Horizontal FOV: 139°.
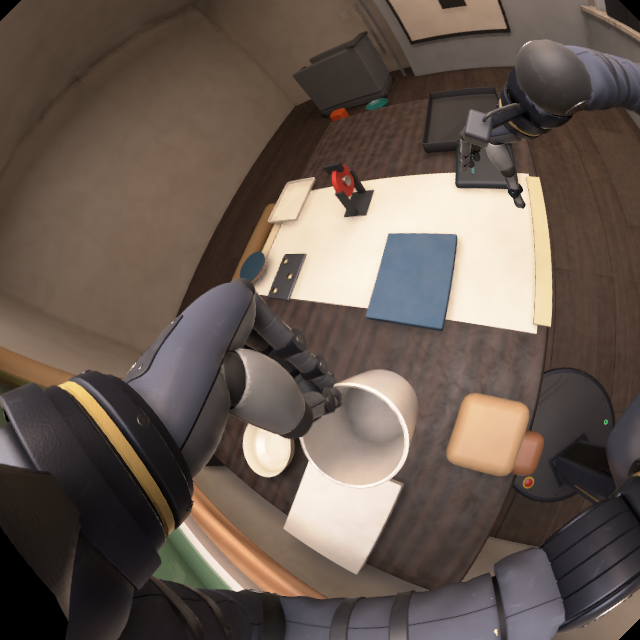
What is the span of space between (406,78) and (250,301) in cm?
418.5

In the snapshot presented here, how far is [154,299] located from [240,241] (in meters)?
1.324

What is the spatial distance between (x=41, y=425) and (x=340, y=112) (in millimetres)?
3557

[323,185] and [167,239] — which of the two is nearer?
[323,185]

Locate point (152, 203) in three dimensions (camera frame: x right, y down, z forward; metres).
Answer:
(-2.054, -1.429, 2.565)

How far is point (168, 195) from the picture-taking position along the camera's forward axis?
2.704 meters

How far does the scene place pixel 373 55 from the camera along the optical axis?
2.058 m

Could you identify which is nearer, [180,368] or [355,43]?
[180,368]

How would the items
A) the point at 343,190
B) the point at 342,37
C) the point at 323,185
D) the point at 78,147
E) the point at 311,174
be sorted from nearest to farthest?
the point at 343,190 < the point at 323,185 < the point at 311,174 < the point at 78,147 < the point at 342,37

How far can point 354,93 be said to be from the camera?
2.441 meters

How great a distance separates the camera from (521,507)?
2.418 ft

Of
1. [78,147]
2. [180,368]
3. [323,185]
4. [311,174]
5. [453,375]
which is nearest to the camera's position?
[180,368]

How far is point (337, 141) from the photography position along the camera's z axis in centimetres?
109.4

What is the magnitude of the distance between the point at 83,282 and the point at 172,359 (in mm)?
3283

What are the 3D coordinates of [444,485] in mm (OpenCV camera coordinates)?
(259, 345, 432)

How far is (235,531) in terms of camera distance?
0.399 meters

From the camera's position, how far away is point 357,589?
0.433 metres

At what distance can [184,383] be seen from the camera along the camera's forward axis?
0.073 m

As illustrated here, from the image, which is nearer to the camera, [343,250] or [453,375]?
[453,375]

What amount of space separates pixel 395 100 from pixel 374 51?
34.17 inches

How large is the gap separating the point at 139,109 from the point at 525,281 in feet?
13.303

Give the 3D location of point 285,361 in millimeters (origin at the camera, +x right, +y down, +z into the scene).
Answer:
(-24, 29, 182)

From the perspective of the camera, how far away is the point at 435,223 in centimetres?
65.7
